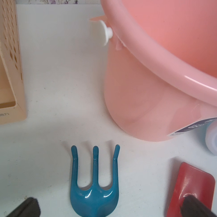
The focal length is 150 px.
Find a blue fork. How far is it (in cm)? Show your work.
Pixel: (94, 192)
Endpoints: (70, 198), (118, 199)
Apparent size = √((118 − 70)² + (199 − 198)²) = 48 px
Actual size ≈ 6.9 cm
Distance = focal length × actual size ÷ apparent size = 150 × 6.9 ÷ 48 = 21.6 cm
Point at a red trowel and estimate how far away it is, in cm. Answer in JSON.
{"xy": [190, 185], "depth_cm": 24.6}
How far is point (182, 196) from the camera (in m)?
0.240
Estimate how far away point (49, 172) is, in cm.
22.6
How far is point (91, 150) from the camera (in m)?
0.251
